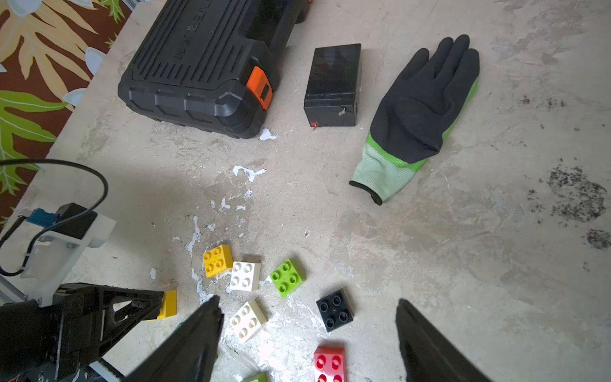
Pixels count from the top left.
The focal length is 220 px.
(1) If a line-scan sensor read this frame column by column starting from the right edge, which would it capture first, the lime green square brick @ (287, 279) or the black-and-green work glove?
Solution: The black-and-green work glove
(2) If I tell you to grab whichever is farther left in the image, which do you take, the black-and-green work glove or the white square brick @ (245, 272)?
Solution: The white square brick
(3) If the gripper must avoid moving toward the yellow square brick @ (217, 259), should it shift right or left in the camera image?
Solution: Right
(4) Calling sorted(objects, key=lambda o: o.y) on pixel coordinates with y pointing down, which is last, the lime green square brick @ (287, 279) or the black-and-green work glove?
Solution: The lime green square brick
